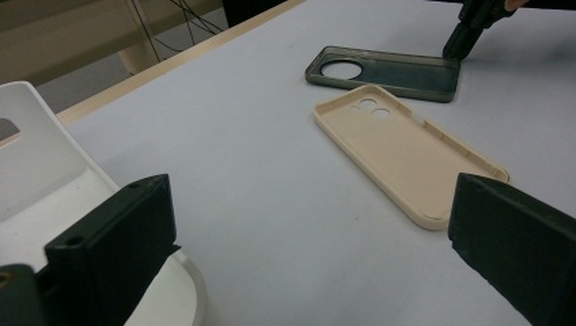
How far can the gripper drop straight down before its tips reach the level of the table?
101 millimetres

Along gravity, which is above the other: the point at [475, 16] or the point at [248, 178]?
the point at [475, 16]

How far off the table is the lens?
186 millimetres

